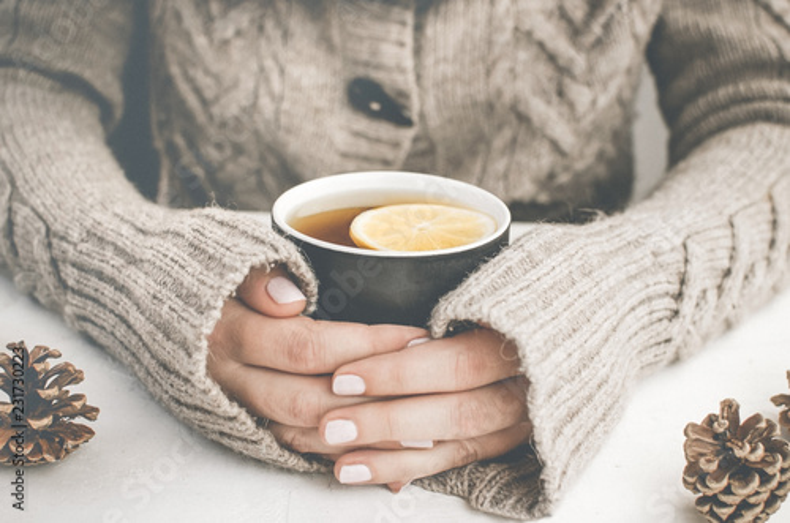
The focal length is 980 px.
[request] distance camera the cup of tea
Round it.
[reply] Roughly 15 inches from the viewpoint.
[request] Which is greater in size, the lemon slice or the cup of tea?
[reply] The cup of tea is the larger one.
